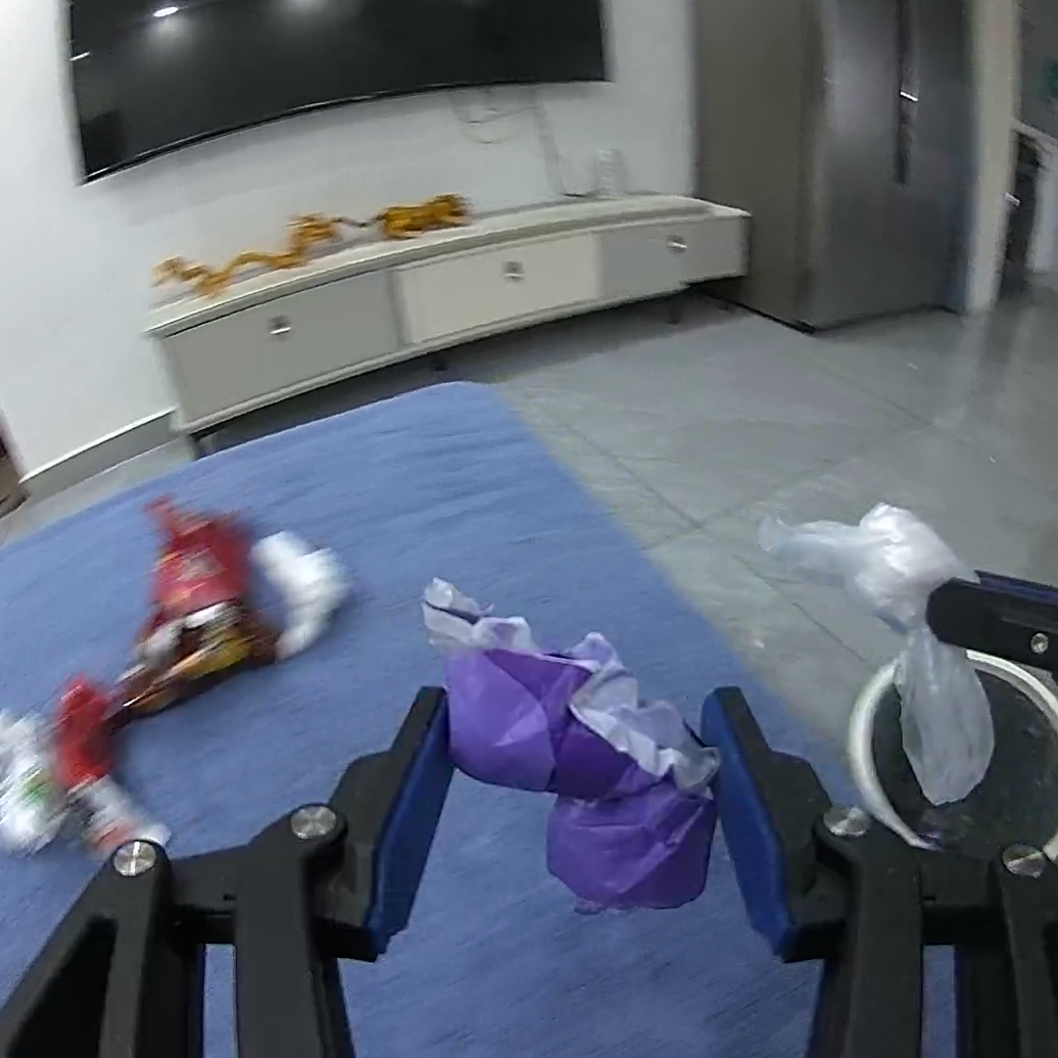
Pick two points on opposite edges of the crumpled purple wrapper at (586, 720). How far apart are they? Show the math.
Physical size ≈ 3.2 cm
Endpoints: (509, 788), (636, 678)
Size in the image = √((636 − 509)² + (788 − 678)²) = 168 px
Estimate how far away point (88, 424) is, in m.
1.39
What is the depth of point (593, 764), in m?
0.11
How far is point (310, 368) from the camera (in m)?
1.46
